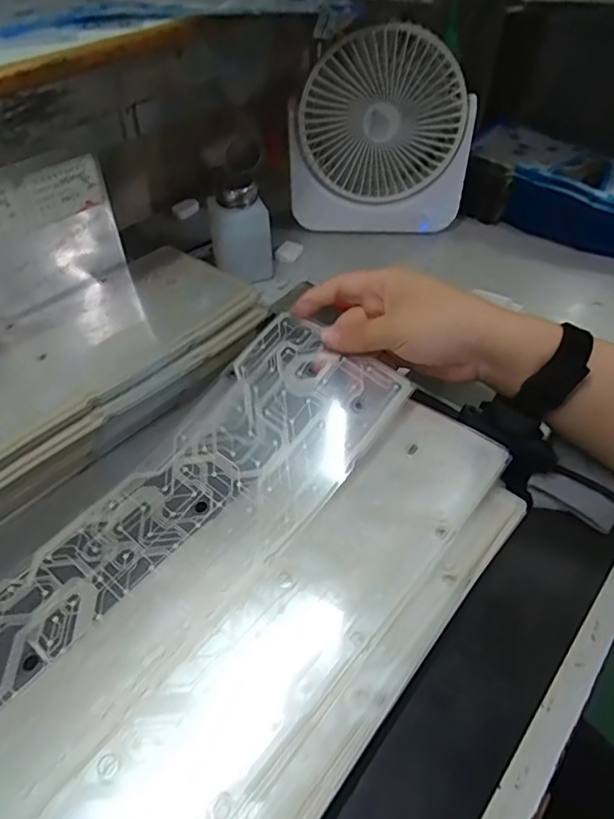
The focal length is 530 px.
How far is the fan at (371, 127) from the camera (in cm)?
56.4
